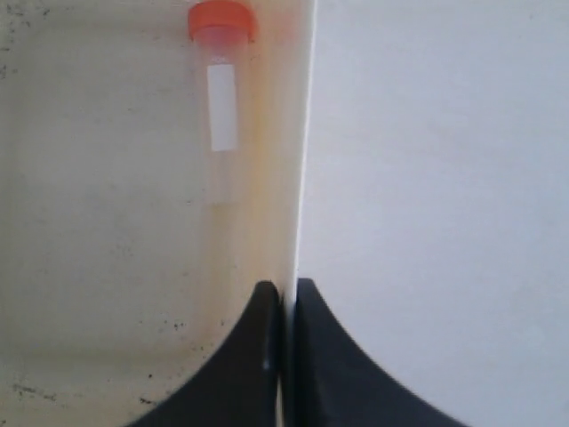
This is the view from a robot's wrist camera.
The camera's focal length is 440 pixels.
orange-capped tube visible? -> Yes
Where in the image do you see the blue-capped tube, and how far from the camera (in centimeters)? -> No blue-capped tube in view, so I can't say.
